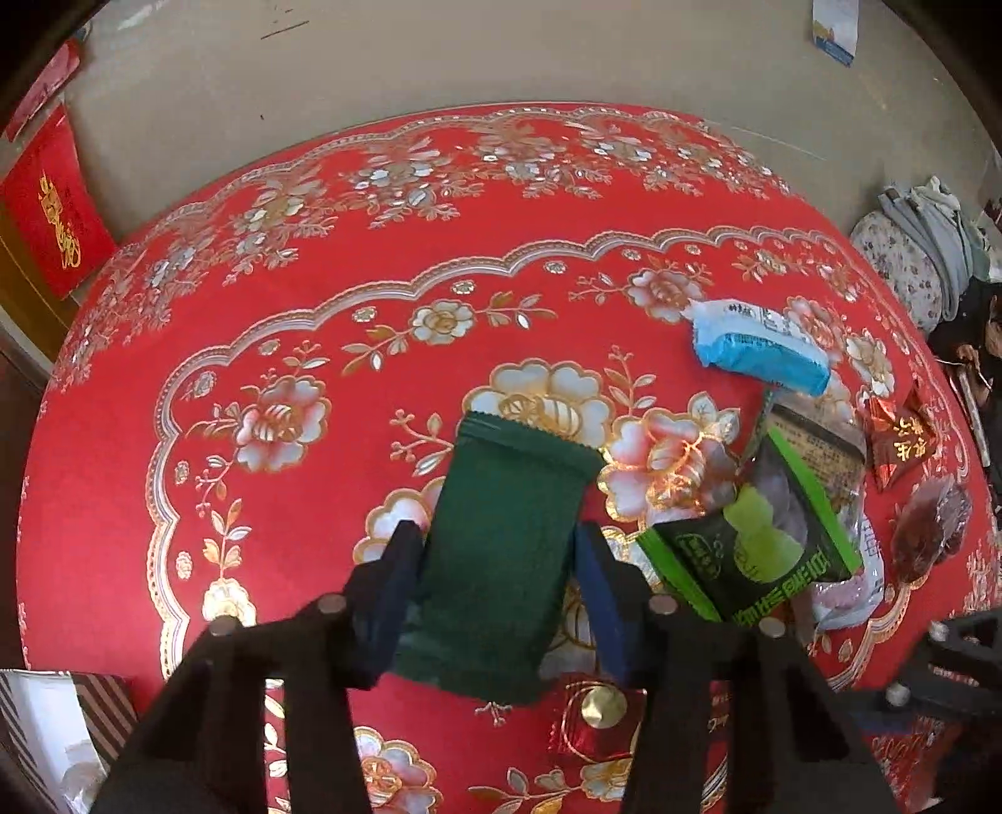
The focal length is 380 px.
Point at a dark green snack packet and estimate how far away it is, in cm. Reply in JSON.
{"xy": [485, 612], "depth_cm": 10.8}
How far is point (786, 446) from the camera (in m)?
0.102
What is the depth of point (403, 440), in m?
0.144
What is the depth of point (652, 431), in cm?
14.6
